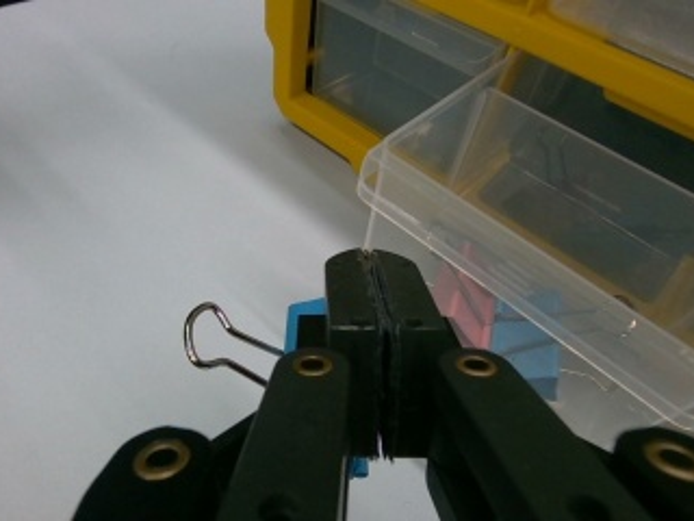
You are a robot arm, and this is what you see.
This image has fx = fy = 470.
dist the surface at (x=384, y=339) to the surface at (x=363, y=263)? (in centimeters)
3.4 centimetres

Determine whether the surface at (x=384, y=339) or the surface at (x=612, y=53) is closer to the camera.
The surface at (x=384, y=339)

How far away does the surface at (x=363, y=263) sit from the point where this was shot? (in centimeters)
11.4 centimetres

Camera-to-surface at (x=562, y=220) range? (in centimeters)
20.8 centimetres

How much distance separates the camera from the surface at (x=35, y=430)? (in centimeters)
18.1 centimetres

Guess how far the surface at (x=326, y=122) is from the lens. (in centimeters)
28.8 centimetres

